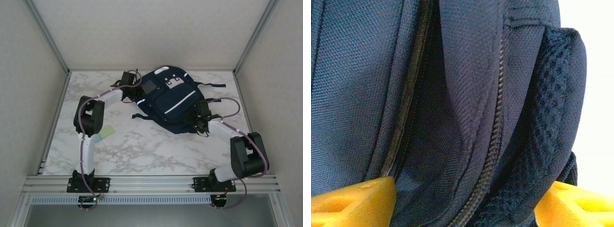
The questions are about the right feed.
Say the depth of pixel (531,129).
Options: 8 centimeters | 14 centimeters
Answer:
8 centimeters
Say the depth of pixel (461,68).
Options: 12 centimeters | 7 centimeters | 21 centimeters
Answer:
7 centimeters
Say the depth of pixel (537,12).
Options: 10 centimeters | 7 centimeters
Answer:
7 centimeters
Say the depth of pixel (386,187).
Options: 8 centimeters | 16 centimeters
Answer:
8 centimeters
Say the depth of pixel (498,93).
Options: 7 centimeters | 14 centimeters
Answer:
7 centimeters
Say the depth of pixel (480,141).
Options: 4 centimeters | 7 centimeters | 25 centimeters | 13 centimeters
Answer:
7 centimeters
